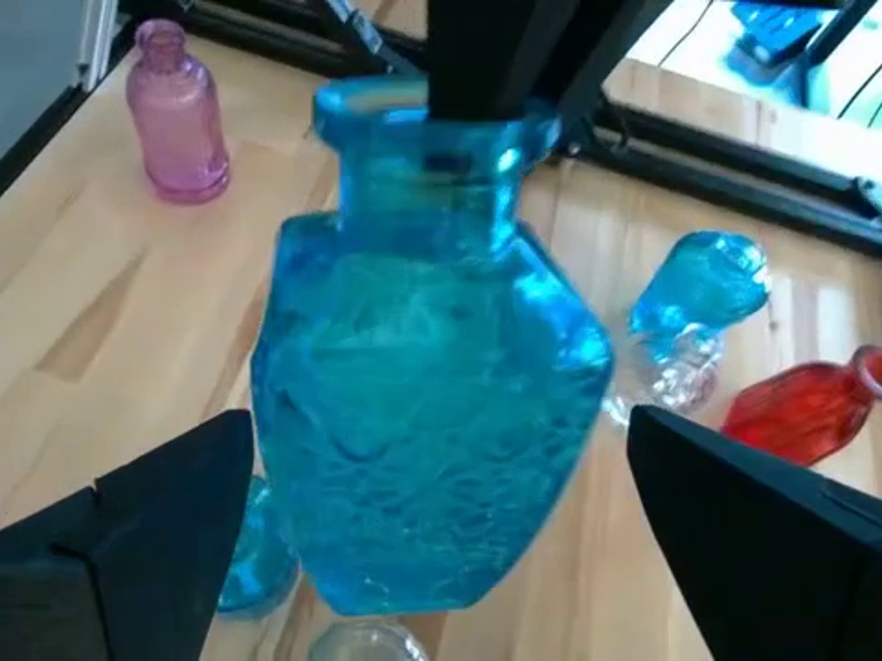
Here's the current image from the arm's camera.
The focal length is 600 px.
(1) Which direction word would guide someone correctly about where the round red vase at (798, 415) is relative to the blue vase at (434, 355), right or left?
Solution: right
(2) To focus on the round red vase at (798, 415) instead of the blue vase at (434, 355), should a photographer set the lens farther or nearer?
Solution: farther
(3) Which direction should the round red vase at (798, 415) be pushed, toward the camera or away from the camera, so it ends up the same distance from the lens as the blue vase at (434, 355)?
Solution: toward the camera
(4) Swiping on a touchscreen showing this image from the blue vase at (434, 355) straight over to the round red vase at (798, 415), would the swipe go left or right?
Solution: right
